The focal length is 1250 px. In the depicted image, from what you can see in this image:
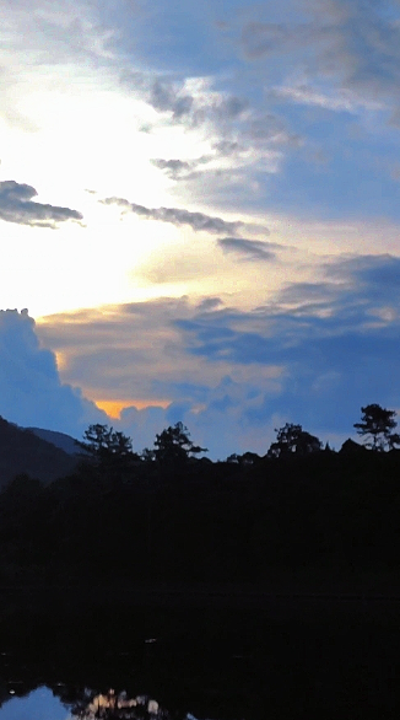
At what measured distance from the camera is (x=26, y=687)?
5639cm

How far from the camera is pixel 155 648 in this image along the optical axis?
245ft

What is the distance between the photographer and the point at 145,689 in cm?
5728

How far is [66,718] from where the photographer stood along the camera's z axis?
161 feet
